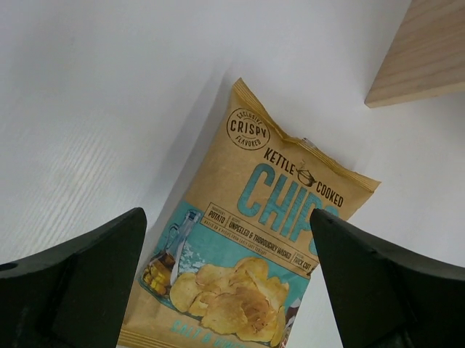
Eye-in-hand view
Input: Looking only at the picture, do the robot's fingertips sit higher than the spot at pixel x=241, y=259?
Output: yes
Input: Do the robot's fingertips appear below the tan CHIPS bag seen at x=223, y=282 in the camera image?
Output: no
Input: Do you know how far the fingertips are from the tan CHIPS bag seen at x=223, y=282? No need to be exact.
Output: approximately 13 centimeters
